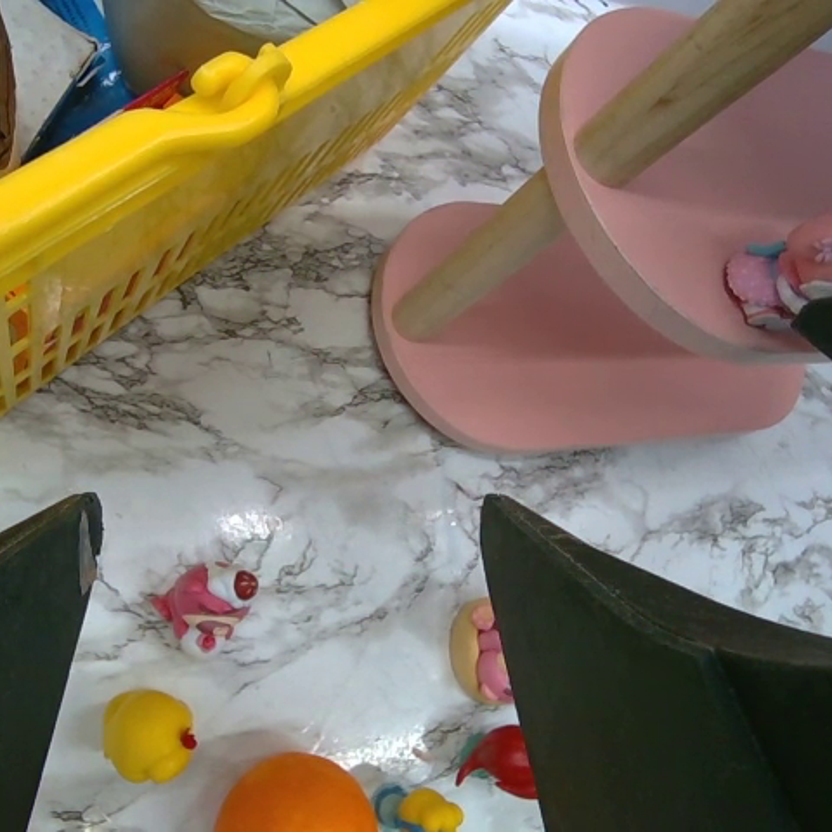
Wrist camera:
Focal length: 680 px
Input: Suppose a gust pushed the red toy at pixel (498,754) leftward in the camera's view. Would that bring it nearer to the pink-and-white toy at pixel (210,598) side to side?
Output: Yes
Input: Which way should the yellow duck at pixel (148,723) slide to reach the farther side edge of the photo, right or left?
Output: Right
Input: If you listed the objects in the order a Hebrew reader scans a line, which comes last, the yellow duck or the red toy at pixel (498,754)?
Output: The yellow duck
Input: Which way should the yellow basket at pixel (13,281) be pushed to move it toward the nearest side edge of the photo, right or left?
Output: Left
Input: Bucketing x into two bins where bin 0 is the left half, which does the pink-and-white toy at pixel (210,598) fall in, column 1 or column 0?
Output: Column 0
